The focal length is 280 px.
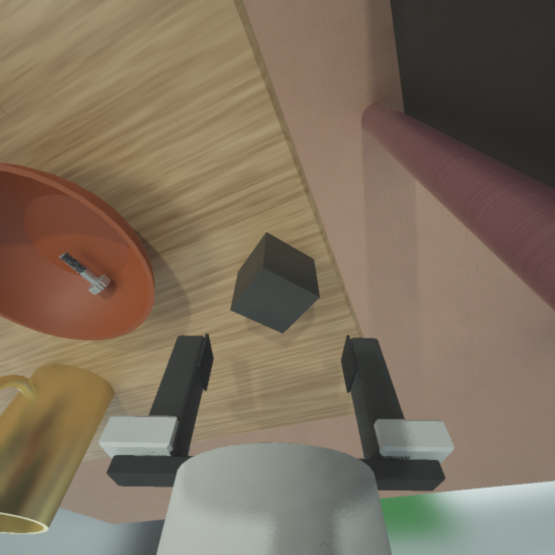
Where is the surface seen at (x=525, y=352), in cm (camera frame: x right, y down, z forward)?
(144.0, 43.4, 164.0)

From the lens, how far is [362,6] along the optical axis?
74.7 cm

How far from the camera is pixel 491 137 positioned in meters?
0.507

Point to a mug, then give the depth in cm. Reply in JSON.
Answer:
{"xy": [46, 441], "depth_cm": 22.8}

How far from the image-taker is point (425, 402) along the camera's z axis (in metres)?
2.012

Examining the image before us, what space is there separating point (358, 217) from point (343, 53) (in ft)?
1.739

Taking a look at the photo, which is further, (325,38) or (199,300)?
(325,38)

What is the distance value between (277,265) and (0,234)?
168 millimetres

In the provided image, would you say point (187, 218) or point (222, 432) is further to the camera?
point (222, 432)

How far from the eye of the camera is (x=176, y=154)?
0.151 metres

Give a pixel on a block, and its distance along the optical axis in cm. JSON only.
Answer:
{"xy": [276, 284], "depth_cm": 15.6}

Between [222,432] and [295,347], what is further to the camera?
[222,432]

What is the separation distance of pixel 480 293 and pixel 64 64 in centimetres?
164.9

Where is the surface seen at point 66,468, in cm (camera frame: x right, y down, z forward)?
(-17.5, 15.8, 23.4)

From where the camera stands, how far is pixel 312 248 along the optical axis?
0.186 metres

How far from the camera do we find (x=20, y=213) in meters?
0.168

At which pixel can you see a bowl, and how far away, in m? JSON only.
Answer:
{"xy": [50, 280], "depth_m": 0.193}

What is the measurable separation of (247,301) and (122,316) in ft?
0.304

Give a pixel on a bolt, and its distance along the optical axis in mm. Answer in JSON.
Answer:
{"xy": [86, 274], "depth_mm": 183}

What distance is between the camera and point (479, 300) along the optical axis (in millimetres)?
1394

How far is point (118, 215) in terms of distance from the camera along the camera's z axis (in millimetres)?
145
